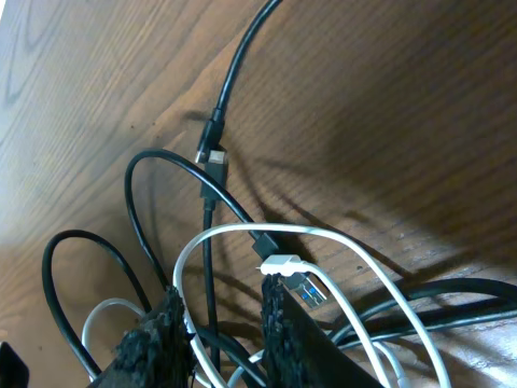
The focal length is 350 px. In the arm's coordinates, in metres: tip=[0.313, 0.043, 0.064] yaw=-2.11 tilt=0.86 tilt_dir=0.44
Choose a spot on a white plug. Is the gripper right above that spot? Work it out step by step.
White plug: at (284, 264)
Spot straight below the gripper: (326, 278)
Gap right in the picture ≈ -0.021 m
Gap up in the picture ≈ 0.002 m
Picture right, in the arm's axes = (cos(yaw), sin(yaw)) = (cos(-2.11), sin(-2.11)) = (-0.513, -0.858)
Picture up, in the arm's axes = (-sin(yaw), cos(yaw)) = (0.858, -0.513)
Move = gap right × picture right + gap up × picture up = -0.021 × (-0.513, -0.858) + 0.002 × (0.858, -0.513) = (0.012, 0.017) m
New position = tip + move = (0.313, 0.043) + (0.012, 0.017) = (0.325, 0.060) m
Length of the move = √(0.012² + 0.017²) = 0.021 m
Lined up (within 0.02 m)? 0.021 ≥ 0.02, so no
